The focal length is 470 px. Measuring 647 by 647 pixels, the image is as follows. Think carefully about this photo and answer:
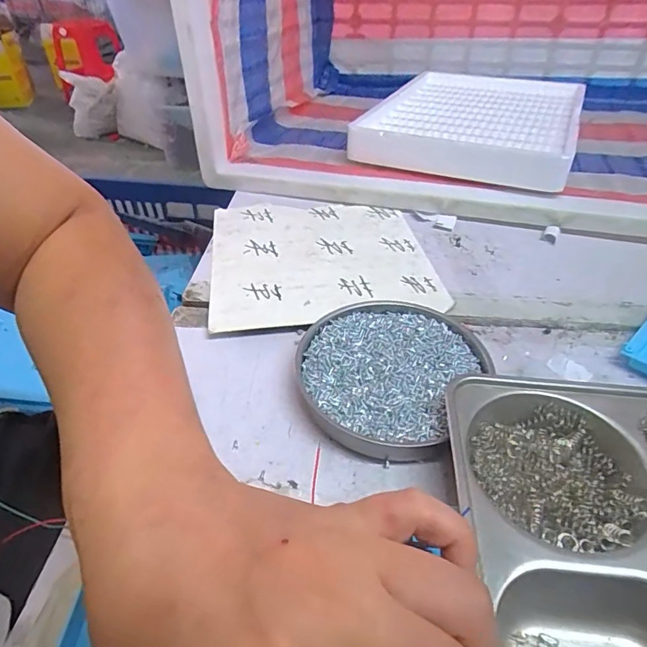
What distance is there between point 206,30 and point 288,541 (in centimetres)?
54.2

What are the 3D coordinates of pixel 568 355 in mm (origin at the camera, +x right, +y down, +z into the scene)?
(195, 25, 375)

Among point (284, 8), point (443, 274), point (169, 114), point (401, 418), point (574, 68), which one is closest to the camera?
point (401, 418)

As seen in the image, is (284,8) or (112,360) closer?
(112,360)

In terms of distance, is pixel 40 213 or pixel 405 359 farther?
pixel 405 359

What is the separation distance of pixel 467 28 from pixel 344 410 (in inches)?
28.20

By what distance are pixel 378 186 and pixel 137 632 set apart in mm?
491

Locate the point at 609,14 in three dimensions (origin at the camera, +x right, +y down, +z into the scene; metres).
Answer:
(0.418, -0.452, 0.690)

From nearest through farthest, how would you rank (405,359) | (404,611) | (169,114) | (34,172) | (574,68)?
(404,611), (34,172), (405,359), (574,68), (169,114)

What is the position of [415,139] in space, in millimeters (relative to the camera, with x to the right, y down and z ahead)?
(104, -207, 532)

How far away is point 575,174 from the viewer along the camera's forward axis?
1.804ft

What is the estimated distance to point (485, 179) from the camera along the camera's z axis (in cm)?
52.6

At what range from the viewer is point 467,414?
0.286m

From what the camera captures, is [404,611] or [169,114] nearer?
[404,611]

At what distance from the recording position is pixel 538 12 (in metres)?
0.724

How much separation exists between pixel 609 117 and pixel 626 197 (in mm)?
302

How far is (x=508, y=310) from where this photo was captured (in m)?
0.406

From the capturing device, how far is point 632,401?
0.291 metres

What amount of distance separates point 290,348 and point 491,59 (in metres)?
0.665

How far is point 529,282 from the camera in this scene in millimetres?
433

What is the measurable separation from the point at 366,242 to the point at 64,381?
332mm

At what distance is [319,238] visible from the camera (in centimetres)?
49.6

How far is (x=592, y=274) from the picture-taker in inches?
17.86
